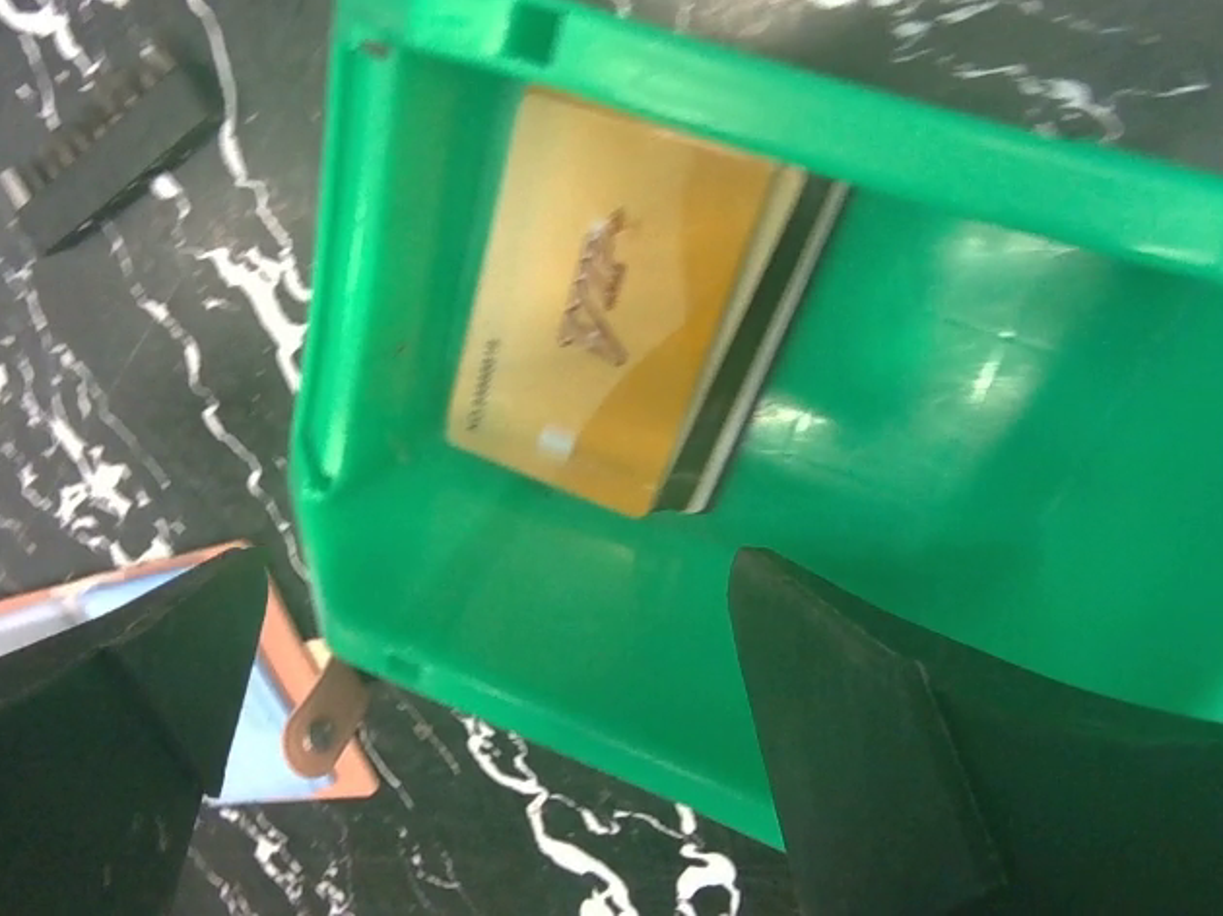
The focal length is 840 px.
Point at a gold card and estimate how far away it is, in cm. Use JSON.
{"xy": [598, 396], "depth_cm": 18.7}
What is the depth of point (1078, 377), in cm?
17.0
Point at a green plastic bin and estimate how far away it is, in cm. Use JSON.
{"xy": [1033, 455], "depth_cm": 17.9}
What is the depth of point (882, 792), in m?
0.090
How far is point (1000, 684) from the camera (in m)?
0.081
